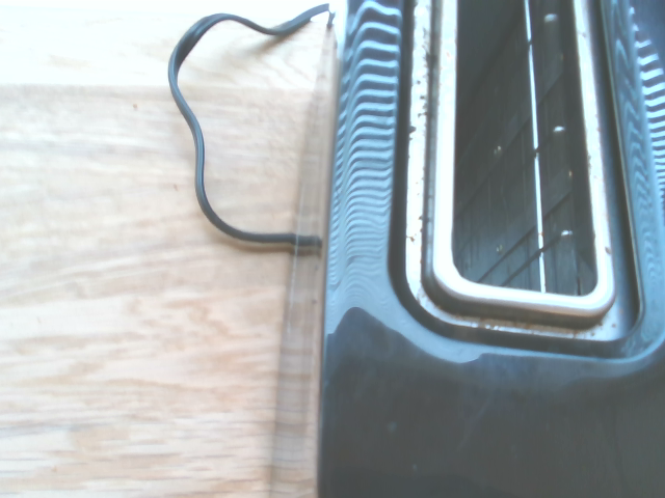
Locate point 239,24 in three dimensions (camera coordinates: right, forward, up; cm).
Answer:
(-4.7, 31.5, 10.9)

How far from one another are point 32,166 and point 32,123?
20 millimetres

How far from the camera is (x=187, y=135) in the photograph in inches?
11.24

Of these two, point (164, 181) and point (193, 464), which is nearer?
point (193, 464)

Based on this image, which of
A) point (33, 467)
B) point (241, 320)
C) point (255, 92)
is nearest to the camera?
point (33, 467)

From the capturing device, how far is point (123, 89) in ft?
0.940

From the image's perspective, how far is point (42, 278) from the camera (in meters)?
0.248

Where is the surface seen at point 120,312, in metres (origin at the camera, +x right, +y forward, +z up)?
(-0.084, 0.249, -0.027)

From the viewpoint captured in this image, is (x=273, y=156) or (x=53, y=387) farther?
(x=273, y=156)

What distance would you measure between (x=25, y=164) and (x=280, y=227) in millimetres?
108

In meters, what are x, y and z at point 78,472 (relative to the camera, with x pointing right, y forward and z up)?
(-0.090, 0.225, -0.081)

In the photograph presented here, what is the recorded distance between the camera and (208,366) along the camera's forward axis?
0.249m

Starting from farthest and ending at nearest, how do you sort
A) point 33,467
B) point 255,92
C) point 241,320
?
point 255,92, point 241,320, point 33,467

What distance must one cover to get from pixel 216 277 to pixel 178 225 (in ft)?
0.093

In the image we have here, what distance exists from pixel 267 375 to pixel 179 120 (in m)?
0.122

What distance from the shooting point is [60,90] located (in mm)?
279

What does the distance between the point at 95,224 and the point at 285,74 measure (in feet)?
0.384

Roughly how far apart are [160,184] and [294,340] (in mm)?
90

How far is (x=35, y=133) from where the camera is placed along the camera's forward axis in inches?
10.61

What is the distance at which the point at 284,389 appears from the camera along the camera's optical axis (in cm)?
25.2

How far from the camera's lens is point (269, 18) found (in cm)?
32.1

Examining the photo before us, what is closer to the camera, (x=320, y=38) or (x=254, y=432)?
(x=254, y=432)

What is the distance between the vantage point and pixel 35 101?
0.275m
